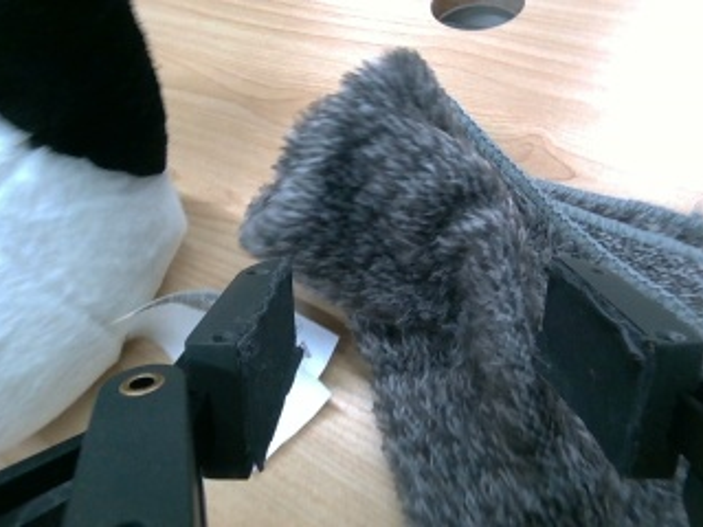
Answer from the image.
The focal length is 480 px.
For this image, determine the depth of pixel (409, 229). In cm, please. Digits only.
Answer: 12.0
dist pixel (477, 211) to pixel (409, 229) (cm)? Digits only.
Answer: 1.7
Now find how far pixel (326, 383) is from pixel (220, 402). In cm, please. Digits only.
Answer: 9.4
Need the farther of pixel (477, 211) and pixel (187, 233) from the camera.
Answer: pixel (187, 233)
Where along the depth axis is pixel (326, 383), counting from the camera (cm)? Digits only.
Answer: 16.1
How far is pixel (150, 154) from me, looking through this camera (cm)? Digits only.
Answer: 15.7
